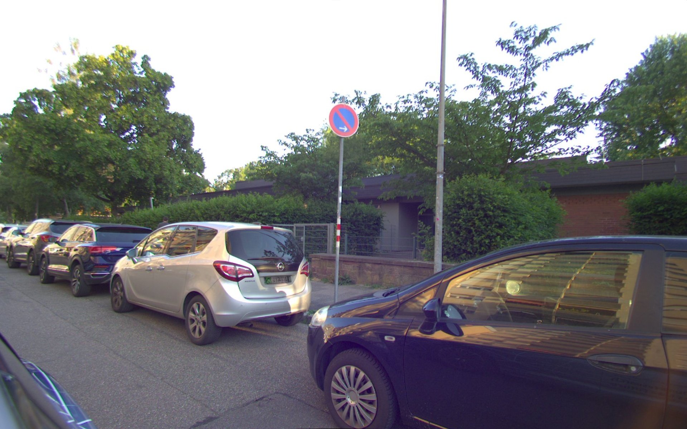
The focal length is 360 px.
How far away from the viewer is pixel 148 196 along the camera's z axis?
23.5 meters

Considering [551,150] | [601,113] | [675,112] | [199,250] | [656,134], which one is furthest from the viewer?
[656,134]

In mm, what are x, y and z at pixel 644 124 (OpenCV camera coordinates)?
(31361, -8851, 36537)

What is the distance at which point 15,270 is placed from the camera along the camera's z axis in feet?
38.6

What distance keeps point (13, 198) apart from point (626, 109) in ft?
165

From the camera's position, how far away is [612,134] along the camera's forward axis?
134 ft

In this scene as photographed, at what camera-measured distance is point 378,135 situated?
10.9m

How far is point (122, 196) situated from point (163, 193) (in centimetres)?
473

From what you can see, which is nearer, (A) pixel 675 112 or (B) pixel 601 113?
(B) pixel 601 113

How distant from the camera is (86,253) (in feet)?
24.1

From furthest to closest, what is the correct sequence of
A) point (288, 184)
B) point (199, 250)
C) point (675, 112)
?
point (675, 112)
point (288, 184)
point (199, 250)

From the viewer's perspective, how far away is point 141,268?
5610 mm

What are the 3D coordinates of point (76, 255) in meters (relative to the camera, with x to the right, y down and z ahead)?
(-5.42, 0.85, 7.39)

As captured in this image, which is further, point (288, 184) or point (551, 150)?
point (288, 184)

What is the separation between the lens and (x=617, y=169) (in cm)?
1320

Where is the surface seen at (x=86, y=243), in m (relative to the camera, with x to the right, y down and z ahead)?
(-5.14, 0.60, 7.30)

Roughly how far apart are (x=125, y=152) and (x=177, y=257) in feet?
64.6

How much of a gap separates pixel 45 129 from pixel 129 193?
6740 millimetres

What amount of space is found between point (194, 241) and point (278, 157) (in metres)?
12.0

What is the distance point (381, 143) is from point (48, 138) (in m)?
19.9

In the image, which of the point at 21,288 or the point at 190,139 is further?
the point at 190,139

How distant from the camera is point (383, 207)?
68.1 ft

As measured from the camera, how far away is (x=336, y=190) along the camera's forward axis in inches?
643
